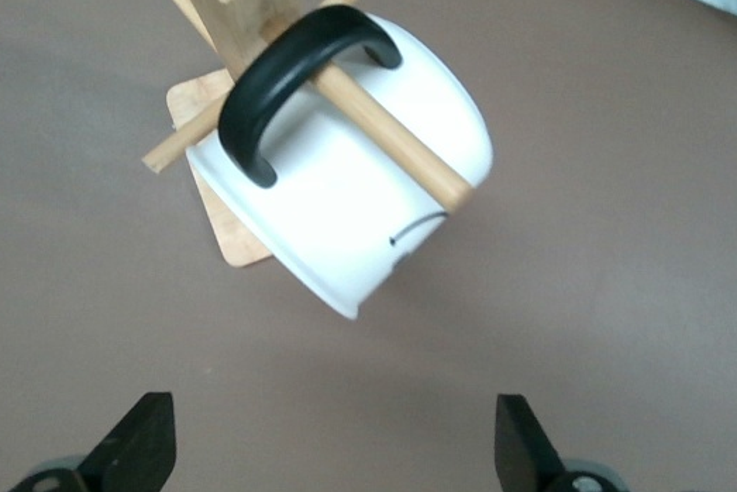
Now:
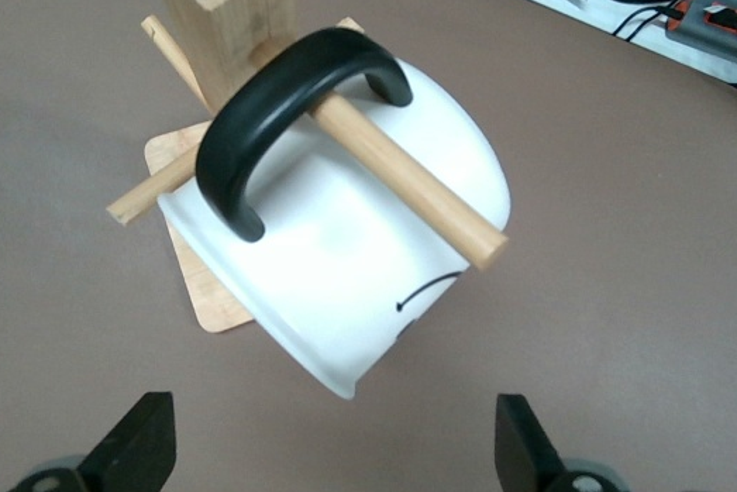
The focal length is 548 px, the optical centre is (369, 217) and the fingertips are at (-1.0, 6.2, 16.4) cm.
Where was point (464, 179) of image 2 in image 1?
[443, 134]
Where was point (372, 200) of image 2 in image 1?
[366, 152]
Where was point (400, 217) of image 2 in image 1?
[389, 167]
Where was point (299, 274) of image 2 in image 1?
[306, 214]
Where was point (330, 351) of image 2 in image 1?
[335, 279]
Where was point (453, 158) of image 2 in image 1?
[436, 113]
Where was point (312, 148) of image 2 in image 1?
[316, 107]
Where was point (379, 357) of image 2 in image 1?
[379, 283]
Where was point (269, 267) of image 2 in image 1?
[283, 208]
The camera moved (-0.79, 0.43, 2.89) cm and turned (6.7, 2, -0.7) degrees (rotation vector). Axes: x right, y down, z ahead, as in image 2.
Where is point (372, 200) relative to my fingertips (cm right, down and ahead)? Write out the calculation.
In image 1: (366, 152)
Lens distortion: small
With the camera's turn undone = (366, 152) rotated by (-6.7, -2, 0.7) degrees = (347, 216)
Parallax in x = 347 - 372 = -25 px
Pixels from centre = 347 - 369 = -22 px
Depth = (focal length × move right - pixels from centre × move ahead) / parallax = (548 × (-0.79) - (-22) × 2.89) / (-25) = (-432.92 - (-63.58)) / (-25) = -369.34 / (-25) = 14.8 cm
Right of the camera = (x - centre x) × depth / focal length = (372 - 369) × 14.8 / 548 = 0.1 cm
Down from the camera = (y - centre y) × depth / focal length = (200 - 217) × 14.8 / 548 = -0.5 cm
Offset = (right, down, depth) - fingertips = (0.1, -0.5, 14.8) - (-1.0, 6.2, 16.4) = (1.1, -6.7, -1.6) cm
Would the fingertips close on that exact spot? no
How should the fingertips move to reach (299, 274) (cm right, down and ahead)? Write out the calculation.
In image 1: (306, 214)
Lens distortion: small
With the camera's turn undone = (306, 214) rotated by (-6.7, -2, 0.7) degrees = (286, 278)
Parallax in x = 286 - 299 = -13 px
Pixels from centre = 286 - 369 = -83 px
Depth = (focal length × move right - pixels from centre × move ahead) / parallax = (548 × (-0.79) - (-83) × 2.89) / (-13) = (-432.92 - (-239.87)) / (-13) = -193.05 / (-13) = 14.9 cm
Right of the camera = (x - centre x) × depth / focal length = (299 - 369) × 14.9 / 548 = -1.9 cm
Down from the camera = (y - centre y) × depth / focal length = (274 - 217) × 14.9 / 548 = 1.5 cm
Offset = (right, down, depth) - fingertips = (-1.9, 1.5, 14.9) - (-1.0, 6.2, 16.4) = (-0.9, -4.7, -1.5) cm
Would the fingertips close on that exact spot? no
